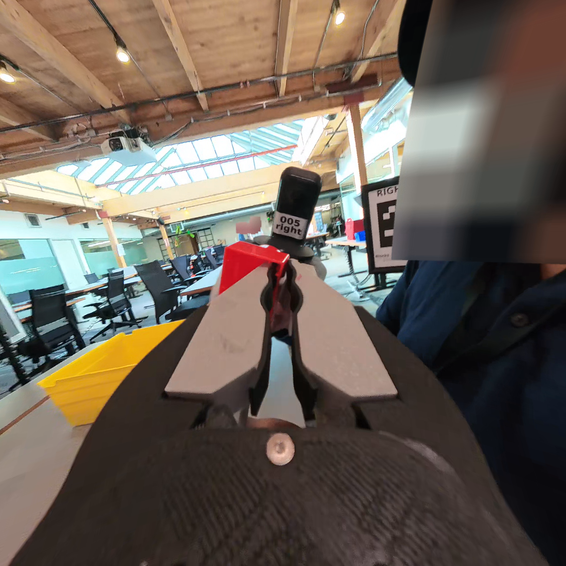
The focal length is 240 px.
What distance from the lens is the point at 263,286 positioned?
0.349 ft

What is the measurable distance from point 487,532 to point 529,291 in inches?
8.91

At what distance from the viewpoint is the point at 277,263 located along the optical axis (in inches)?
4.76

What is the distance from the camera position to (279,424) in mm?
284

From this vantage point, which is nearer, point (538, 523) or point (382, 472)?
point (382, 472)

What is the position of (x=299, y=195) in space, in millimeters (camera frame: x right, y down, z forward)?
(17, -95, 257)

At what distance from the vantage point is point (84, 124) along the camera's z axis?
381.2 cm

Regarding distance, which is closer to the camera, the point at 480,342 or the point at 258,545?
the point at 258,545

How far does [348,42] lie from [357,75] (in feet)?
1.505

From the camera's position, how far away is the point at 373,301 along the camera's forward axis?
2.832m

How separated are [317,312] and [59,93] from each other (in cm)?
503.9

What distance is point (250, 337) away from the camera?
3.20 inches

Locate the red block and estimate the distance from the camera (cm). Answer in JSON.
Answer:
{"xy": [245, 260], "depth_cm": 12.1}

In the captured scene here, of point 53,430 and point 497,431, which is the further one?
point 53,430

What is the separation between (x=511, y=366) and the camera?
0.621 ft

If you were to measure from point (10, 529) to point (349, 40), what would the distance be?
5045 millimetres

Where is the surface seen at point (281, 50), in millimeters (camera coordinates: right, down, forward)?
(-14, -3047, 3117)

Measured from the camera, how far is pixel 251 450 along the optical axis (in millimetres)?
49
